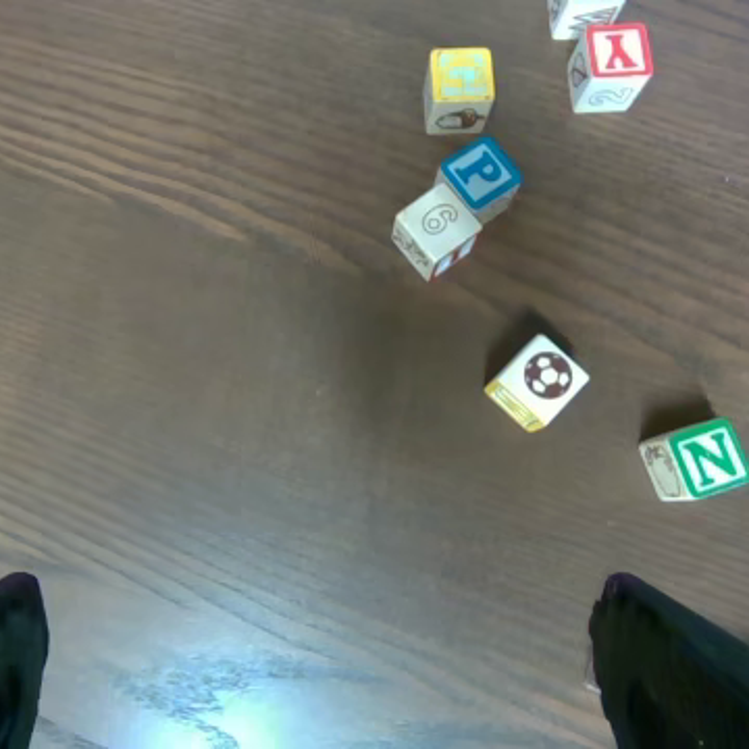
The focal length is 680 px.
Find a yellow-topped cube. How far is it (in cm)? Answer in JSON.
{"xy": [458, 86], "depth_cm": 33.4}
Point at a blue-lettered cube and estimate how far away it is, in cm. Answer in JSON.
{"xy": [481, 175], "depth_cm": 32.3}
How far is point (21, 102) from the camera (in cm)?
37.7
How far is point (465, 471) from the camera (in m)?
0.325
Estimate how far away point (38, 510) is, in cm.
32.9
